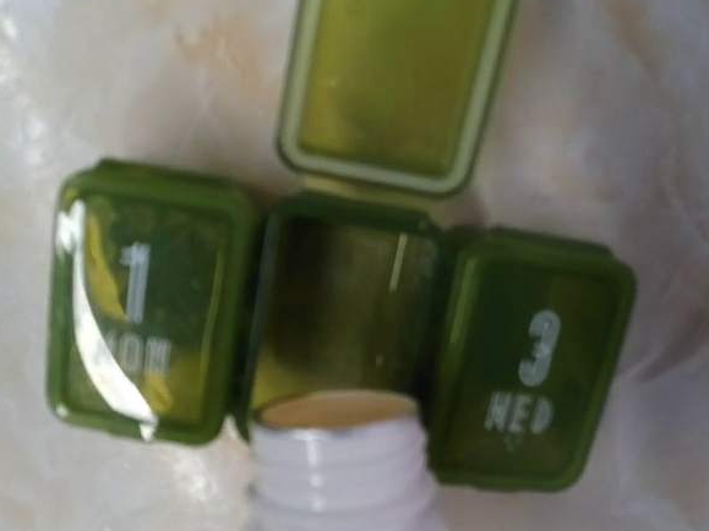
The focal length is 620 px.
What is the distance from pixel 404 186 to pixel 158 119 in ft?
0.150

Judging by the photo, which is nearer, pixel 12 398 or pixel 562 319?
pixel 562 319

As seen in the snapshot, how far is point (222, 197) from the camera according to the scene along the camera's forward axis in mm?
84

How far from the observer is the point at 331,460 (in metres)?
0.071

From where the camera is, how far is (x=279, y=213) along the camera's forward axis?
0.089 metres

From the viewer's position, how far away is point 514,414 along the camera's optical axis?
9.4cm

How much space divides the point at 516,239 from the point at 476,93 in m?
0.022

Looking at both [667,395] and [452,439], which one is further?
[667,395]

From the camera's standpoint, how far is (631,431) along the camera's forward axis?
0.413 feet

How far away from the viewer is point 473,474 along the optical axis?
0.316ft

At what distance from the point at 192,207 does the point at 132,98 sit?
3.2cm

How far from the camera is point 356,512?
2.78 inches

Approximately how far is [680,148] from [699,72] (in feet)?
0.050

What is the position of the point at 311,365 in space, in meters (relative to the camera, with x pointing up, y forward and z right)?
(-0.018, 0.112, -0.008)

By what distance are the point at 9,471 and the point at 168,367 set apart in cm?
6.2

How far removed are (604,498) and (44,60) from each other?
5.69 inches

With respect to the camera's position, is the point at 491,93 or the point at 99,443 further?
the point at 99,443

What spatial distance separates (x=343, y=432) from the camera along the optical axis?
7.1cm

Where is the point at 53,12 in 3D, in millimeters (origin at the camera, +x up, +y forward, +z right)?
(44, 98, -52)

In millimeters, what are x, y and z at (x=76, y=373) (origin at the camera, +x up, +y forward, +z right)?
(-16, 88, -42)

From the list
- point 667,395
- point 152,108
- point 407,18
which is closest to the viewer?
point 407,18

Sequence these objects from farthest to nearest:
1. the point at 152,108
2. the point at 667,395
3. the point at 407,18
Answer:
1. the point at 667,395
2. the point at 152,108
3. the point at 407,18

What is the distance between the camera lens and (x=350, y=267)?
0.110 meters
